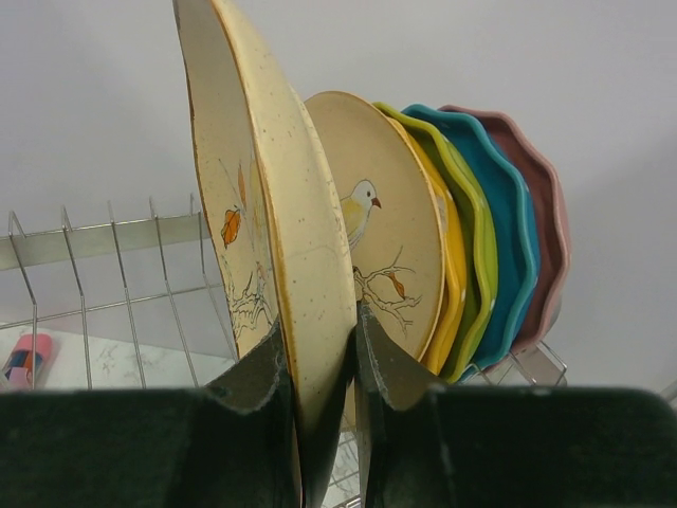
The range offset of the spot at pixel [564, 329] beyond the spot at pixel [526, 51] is 221 millimetres.
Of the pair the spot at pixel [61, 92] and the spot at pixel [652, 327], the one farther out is the spot at pixel [652, 327].
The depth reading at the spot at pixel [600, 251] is 497 millimetres.
